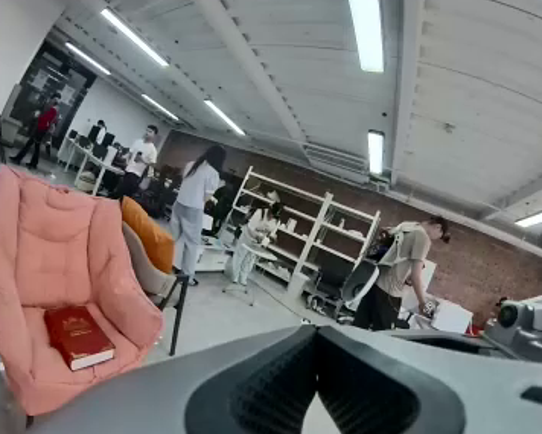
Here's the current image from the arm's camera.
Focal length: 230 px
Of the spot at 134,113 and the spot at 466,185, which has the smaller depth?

The spot at 466,185

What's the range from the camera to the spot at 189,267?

About 2.65 metres

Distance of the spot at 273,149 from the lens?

About 5.44 metres

